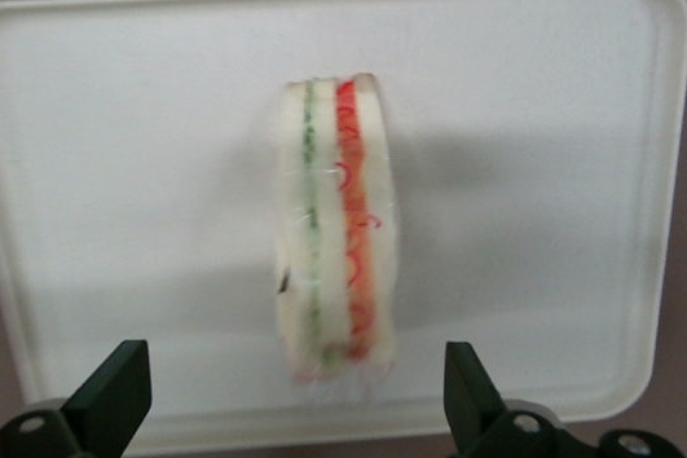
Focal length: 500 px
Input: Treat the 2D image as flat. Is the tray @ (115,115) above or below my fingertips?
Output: above
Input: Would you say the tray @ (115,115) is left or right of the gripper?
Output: left
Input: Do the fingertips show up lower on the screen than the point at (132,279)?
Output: yes
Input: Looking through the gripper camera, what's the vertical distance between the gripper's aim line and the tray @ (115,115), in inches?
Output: up by 2.9
